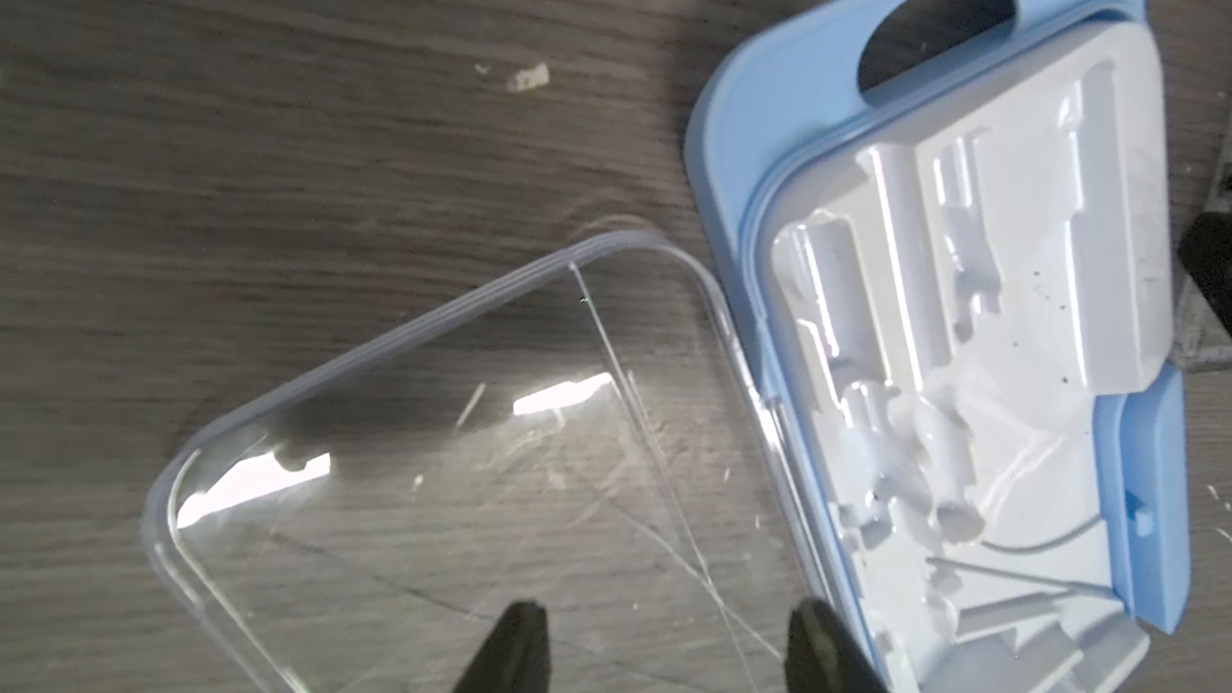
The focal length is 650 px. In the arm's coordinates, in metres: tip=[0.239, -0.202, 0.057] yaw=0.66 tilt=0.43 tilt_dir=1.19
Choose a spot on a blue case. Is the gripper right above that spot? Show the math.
Blue case: pixel (798, 117)
Going straight down, the gripper lands at: (571, 485)
Error right in the picture ≈ 0.039 m
Error up in the picture ≈ 0.070 m
Picture right, in the arm's axes = (cos(yaw), sin(yaw)) = (cos(0.66), sin(0.66)) = (0.790, 0.613)
Picture up, in the arm's axes = (-sin(yaw), cos(yaw)) = (-0.613, 0.790)
Move = error right * picture right + error up * picture up = 0.039 * (0.790, 0.613) + 0.070 * (-0.613, 0.790) = (-0.012, 0.079) m
Target = tip + move = (0.239, -0.202) + (-0.012, 0.079) = (0.227, -0.123) m
Distance to move = sqrt((-0.012)^2 + 0.079^2) = 0.080 m
Lined up (within 0.02 m)? 0.080 >= 0.02, so no
